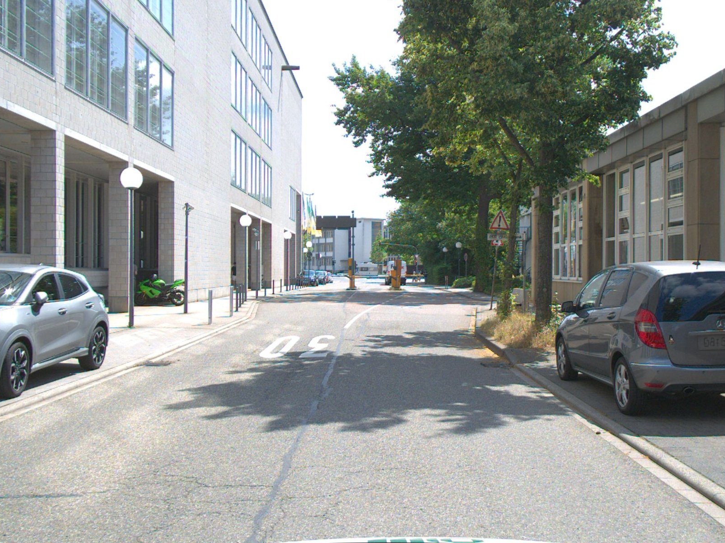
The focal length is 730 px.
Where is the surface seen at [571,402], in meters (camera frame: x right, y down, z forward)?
(2.54, 1.52, 8.83)

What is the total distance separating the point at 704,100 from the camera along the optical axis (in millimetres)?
14027

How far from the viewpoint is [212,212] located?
36.2 m

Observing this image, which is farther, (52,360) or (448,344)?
(448,344)

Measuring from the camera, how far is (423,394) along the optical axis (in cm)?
920

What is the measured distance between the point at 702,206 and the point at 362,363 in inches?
300

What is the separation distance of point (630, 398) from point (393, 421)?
101 inches

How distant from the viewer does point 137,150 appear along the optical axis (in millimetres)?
24970

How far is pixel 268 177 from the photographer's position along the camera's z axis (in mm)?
54811

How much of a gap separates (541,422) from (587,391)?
6.43 feet

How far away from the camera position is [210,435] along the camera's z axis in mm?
6733

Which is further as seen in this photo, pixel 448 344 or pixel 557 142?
pixel 448 344

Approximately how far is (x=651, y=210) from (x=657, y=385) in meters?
16.1

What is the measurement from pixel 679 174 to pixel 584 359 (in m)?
7.69

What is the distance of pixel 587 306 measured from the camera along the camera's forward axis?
958cm

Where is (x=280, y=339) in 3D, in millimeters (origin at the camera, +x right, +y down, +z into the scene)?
(-1812, 1437, 16232)

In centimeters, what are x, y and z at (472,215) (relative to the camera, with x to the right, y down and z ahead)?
(806, -393, 5348)

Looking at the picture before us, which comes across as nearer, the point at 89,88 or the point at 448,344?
the point at 448,344

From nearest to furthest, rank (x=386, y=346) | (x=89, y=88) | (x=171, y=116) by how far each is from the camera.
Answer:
(x=386, y=346)
(x=89, y=88)
(x=171, y=116)

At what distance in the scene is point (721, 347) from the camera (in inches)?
288

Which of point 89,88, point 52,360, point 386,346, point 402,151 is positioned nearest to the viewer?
point 52,360

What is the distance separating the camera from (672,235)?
17116mm

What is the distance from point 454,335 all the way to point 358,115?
31.4m
